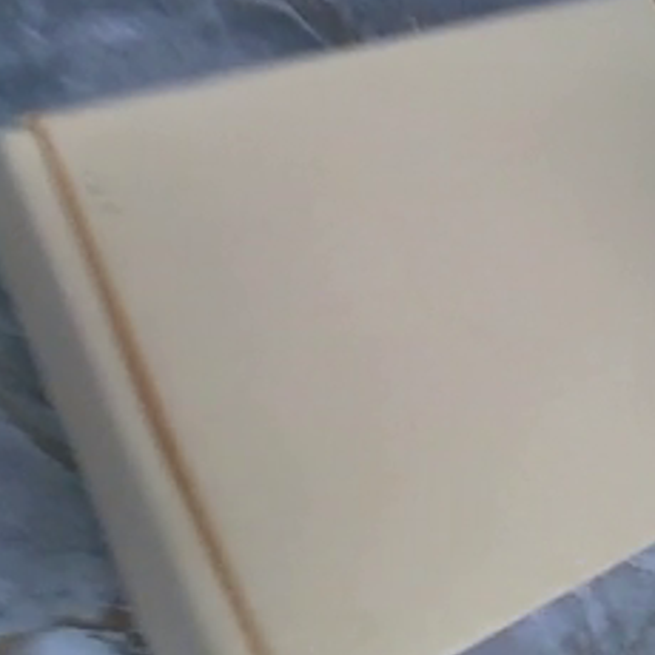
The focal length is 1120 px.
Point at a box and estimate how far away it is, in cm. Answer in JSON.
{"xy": [411, 326], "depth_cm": 18.8}
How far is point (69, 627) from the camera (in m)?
0.192
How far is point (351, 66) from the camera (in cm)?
20.1
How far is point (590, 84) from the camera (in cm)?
22.4
